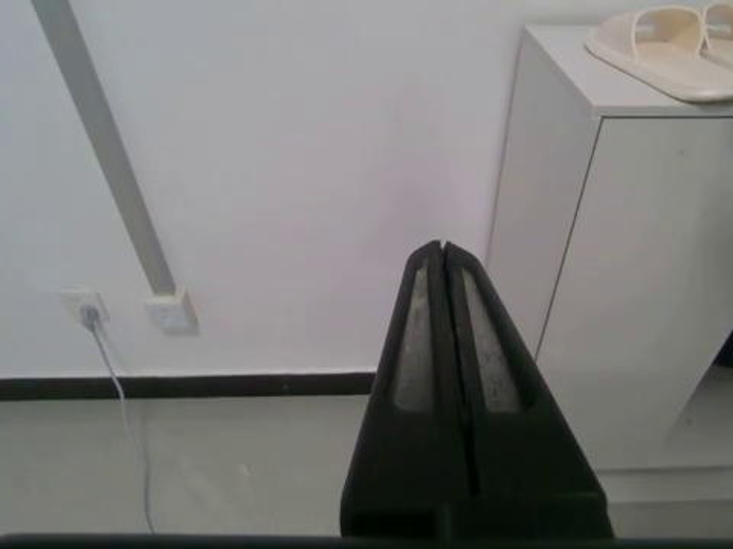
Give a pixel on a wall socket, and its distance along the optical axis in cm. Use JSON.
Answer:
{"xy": [77, 302], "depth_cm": 88.1}

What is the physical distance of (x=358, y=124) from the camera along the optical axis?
2.190ft

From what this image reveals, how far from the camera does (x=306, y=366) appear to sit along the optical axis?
3.215 feet

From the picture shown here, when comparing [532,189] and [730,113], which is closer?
[730,113]

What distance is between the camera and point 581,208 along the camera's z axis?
0.433m

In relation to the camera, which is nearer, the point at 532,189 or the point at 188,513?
the point at 532,189

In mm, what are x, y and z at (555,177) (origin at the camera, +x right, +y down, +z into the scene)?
(188, -97, 489)

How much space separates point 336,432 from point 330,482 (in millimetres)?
100

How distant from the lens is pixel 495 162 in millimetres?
697

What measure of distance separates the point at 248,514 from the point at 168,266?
1.452 ft

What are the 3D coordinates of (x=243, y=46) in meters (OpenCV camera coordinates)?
(-0.146, -0.272, 0.610)

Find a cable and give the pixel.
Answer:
[109, 359]

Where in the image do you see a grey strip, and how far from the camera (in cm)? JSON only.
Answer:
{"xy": [107, 145], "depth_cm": 68.3}

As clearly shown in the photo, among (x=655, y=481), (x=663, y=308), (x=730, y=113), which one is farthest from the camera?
(x=655, y=481)

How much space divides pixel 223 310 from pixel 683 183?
2.351 feet

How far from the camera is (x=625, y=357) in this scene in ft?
1.845

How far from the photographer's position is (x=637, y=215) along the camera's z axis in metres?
0.432

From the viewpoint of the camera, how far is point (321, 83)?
634 millimetres

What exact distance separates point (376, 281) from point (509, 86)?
367mm

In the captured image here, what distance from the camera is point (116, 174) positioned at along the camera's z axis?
70.7 centimetres
